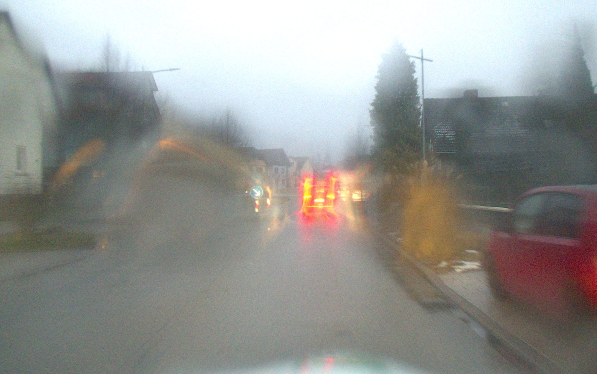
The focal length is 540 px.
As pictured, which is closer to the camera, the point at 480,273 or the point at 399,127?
the point at 480,273

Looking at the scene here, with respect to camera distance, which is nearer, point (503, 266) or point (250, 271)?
point (503, 266)

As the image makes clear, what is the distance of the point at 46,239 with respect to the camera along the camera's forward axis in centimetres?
1709

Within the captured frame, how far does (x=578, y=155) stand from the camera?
12.9m

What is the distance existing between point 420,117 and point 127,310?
3401cm

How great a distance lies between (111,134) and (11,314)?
19.7m

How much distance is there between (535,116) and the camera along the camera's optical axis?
40631 mm

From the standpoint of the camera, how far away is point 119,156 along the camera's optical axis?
2602 cm

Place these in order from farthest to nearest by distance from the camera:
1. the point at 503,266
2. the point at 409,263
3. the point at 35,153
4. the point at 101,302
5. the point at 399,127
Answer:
1. the point at 399,127
2. the point at 35,153
3. the point at 409,263
4. the point at 101,302
5. the point at 503,266

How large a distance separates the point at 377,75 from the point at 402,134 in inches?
183

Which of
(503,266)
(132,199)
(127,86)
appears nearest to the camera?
(503,266)

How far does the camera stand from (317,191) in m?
27.6

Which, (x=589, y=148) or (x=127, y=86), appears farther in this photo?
(x=127, y=86)

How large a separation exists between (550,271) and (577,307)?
0.54 m

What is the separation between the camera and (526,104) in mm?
42097

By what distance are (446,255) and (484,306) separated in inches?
131

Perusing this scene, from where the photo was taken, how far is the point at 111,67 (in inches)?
1030

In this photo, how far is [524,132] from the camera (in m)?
39.2

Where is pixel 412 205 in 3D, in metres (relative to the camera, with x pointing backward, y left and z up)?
(-12.60, -2.66, -0.41)

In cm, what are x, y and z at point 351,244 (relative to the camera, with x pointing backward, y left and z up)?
(-1495, -146, -151)

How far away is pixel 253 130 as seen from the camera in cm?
2587

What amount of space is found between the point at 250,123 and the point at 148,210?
10.1m

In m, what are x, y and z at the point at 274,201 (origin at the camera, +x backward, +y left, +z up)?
(-32.57, 1.44, -0.81)
